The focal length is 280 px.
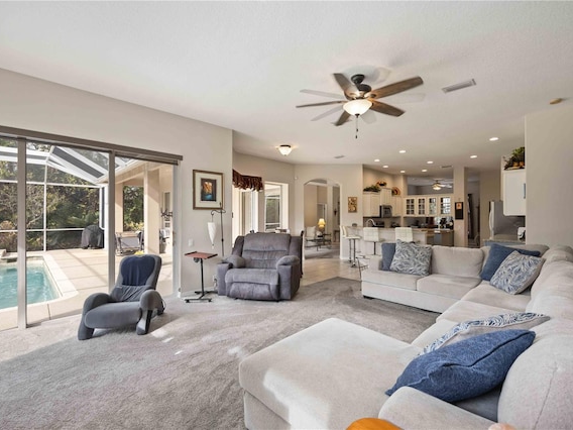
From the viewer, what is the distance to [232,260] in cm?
459

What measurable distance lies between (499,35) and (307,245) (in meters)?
9.41

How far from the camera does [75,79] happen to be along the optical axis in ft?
11.1

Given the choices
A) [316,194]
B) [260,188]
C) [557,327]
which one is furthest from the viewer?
[316,194]

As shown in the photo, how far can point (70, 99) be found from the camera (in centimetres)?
362

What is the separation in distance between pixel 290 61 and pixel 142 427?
3.13 m

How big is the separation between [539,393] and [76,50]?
155 inches

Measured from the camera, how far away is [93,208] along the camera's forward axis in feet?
13.4

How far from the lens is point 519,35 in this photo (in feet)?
7.58

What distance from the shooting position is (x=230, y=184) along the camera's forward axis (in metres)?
5.25

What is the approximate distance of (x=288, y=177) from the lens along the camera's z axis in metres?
8.31

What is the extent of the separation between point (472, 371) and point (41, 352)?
3.52 m

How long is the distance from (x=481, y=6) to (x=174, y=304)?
4.66m

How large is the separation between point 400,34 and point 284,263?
125 inches

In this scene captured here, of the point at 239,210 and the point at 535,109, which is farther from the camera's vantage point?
the point at 239,210

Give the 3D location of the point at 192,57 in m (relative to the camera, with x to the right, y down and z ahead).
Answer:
(-0.91, -1.54, 2.82)

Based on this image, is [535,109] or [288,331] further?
[535,109]

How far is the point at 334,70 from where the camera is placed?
2942mm

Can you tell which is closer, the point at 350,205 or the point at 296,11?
the point at 296,11

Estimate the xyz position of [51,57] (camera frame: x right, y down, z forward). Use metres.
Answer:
(-2.30, -1.55, 2.91)

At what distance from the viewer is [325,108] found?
405 centimetres

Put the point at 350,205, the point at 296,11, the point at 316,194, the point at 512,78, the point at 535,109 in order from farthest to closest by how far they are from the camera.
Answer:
the point at 316,194
the point at 350,205
the point at 535,109
the point at 512,78
the point at 296,11

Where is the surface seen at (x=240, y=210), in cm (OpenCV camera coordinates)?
(-126, -13, 797)
